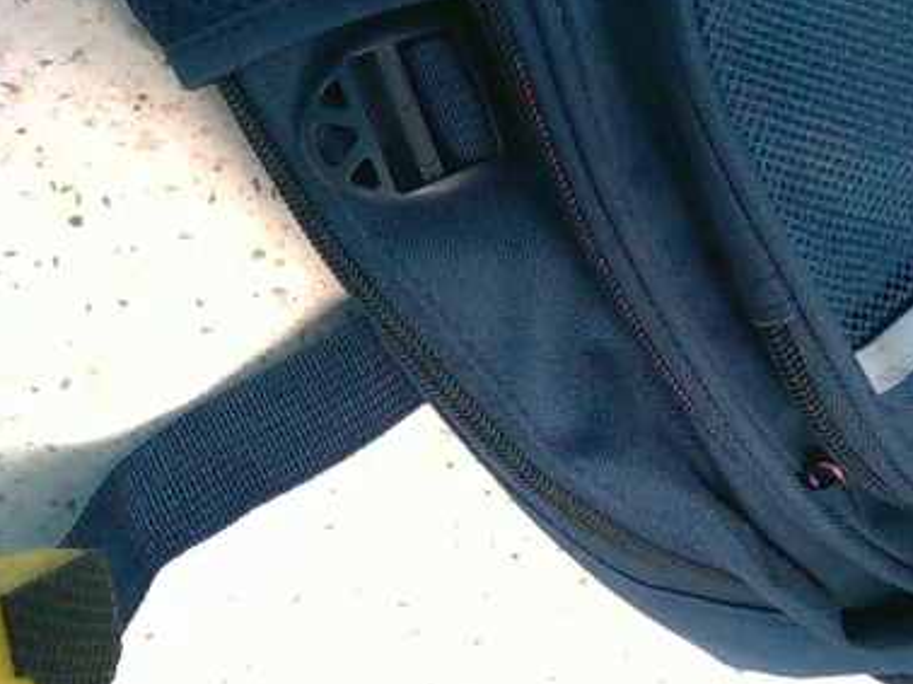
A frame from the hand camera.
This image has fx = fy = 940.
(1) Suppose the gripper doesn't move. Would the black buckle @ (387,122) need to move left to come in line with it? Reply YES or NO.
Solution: NO.
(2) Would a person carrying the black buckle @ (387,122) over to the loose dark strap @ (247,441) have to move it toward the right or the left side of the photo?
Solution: Left.
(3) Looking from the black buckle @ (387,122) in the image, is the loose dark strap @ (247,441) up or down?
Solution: Down.
